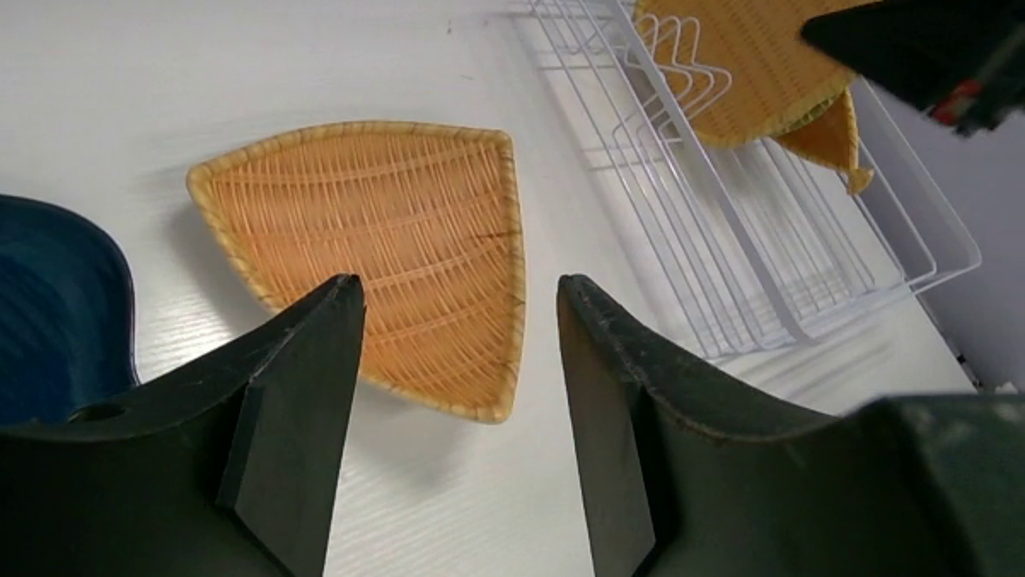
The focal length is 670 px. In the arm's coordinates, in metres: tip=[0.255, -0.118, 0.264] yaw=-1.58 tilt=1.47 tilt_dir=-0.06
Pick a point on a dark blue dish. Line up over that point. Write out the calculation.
Dark blue dish: pixel (33, 296)
Going straight down, the gripper lands at: (252, 484)
Offset right in the image ~ -0.122 m
Offset up in the image ~ 0.076 m
Image right, in the arm's axes = (cos(yaw), sin(yaw)) = (cos(-1.58), sin(-1.58)) = (-0.009, -1.000)
Image up, in the arm's axes = (-sin(yaw), cos(yaw)) = (1.000, -0.009)
Move = offset right * image right + offset up * image up = -0.122 * (-0.009, -1.000) + 0.076 * (1.000, -0.009) = (0.077, 0.121) m
New position = tip + move = (0.255, -0.118) + (0.077, 0.121) = (0.332, 0.003) m
Distance to move = sqrt(0.077**2 + 0.121**2) = 0.143 m
Lined up already (within 0.02 m)? 0.143 >= 0.02, so no
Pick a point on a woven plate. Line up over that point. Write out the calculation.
Woven plate: pixel (408, 207)
Going straight down, the gripper lands at: (252, 484)
Offset right in the image ~ 0.065 m
Offset up in the image ~ 0.173 m
Image right, in the arm's axes = (cos(yaw), sin(yaw)) = (cos(-1.58), sin(-1.58)) = (-0.009, -1.000)
Image up, in the arm's axes = (-sin(yaw), cos(yaw)) = (1.000, -0.009)
Move = offset right * image right + offset up * image up = 0.065 * (-0.009, -1.000) + 0.173 * (1.000, -0.009) = (0.172, -0.067) m
New position = tip + move = (0.255, -0.118) + (0.172, -0.067) = (0.427, -0.185) m
Distance to move = sqrt(0.172**2 + (-0.067)**2) = 0.185 m
Lined up already (within 0.02 m)? 0.185 >= 0.02, so no
